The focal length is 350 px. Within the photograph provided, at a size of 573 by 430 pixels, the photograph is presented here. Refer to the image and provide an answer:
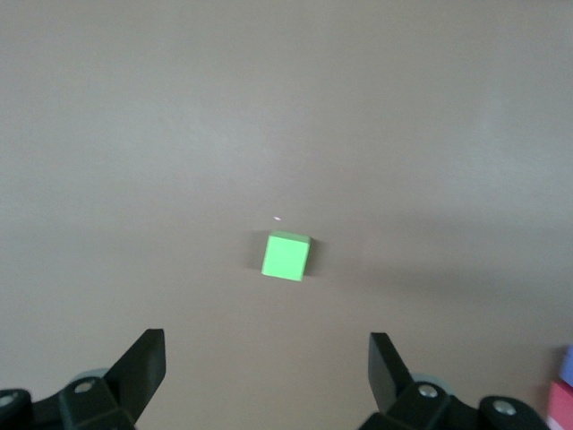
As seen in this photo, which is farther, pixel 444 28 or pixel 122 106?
pixel 122 106

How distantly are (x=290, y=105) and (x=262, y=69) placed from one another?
7.2cm

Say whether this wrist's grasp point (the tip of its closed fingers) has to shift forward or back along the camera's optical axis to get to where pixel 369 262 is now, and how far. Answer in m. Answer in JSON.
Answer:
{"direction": "forward", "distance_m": 0.404}

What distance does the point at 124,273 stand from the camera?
604 millimetres

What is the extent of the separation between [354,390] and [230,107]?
0.519m

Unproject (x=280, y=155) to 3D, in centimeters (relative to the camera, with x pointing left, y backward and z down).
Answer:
(1.4, -56.1, -10.2)

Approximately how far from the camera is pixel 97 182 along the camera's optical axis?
0.590 m

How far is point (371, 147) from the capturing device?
1.800 ft

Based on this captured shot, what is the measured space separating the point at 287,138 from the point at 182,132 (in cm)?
17.5

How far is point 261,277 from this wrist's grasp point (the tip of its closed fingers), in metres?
0.424

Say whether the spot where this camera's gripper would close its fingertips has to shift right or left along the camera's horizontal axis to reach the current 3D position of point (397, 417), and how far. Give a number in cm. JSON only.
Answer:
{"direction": "right", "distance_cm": 3.9}

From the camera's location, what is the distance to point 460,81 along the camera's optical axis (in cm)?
52.7

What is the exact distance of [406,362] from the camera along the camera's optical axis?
1.905 ft

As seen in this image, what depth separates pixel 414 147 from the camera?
54.3 centimetres

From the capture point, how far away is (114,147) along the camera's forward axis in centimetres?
58.1

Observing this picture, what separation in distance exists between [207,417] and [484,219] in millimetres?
584

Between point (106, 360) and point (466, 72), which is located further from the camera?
point (106, 360)

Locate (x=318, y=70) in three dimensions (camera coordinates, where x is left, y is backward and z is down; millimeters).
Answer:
(-45, -542, -233)

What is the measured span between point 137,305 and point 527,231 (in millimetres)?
660

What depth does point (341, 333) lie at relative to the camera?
23.01 inches

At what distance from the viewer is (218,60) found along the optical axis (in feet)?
1.812

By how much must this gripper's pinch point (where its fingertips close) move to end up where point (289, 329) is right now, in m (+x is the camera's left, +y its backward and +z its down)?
(-0.011, -0.427, 0.126)

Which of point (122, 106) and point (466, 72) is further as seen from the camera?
point (122, 106)

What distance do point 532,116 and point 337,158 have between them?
0.302m

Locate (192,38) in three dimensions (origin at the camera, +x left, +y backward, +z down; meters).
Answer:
(0.156, -0.552, -0.290)
